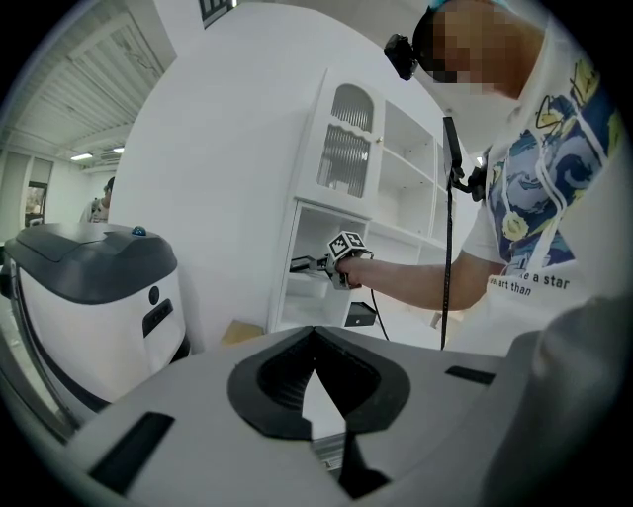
- Depth-wise, the spot at pixel (316, 152) or the spot at pixel (292, 186): which comes first?
- the spot at pixel (316, 152)
- In this picture, how far from the camera is the spot at pixel (233, 168)? Roughly is fine.
- 61 cm
- which of the spot at pixel (272, 184) and the spot at pixel (407, 155) does the camera see from farther away
- the spot at pixel (407, 155)
